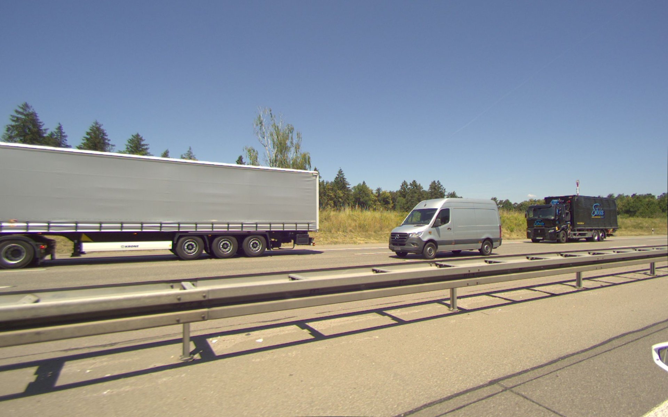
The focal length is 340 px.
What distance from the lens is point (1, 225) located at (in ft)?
36.3

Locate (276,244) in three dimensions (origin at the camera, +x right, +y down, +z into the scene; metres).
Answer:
(-2.77, 1.51, 15.88)

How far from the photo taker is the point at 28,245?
11385 millimetres

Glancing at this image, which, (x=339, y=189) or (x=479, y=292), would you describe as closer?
(x=479, y=292)

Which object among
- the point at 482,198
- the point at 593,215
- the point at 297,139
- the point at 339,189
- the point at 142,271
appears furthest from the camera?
the point at 297,139

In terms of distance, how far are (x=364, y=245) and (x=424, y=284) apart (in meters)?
17.4

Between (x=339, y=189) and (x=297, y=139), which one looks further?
(x=297, y=139)

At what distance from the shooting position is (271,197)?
15880 millimetres

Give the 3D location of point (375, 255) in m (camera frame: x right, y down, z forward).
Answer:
(1.65, 1.80, 14.34)

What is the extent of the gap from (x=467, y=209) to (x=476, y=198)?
94 cm

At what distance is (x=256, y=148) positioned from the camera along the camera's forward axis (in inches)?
1956

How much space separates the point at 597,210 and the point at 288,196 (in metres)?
31.3

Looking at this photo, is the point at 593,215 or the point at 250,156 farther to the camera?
the point at 250,156

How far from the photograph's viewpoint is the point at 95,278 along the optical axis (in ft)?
28.2

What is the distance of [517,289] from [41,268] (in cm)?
1326

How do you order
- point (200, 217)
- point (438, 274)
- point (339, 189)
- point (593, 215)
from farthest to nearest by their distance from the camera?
point (593, 215) → point (339, 189) → point (200, 217) → point (438, 274)

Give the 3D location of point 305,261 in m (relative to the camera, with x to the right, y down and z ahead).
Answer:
(-1.12, 1.75, 12.34)

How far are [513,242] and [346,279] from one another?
1587 cm

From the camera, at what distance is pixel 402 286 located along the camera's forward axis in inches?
178

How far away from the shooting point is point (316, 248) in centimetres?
1871

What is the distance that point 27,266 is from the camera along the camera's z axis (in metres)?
10.9

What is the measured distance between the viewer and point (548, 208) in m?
31.1

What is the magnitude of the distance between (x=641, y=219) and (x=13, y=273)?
80478 mm
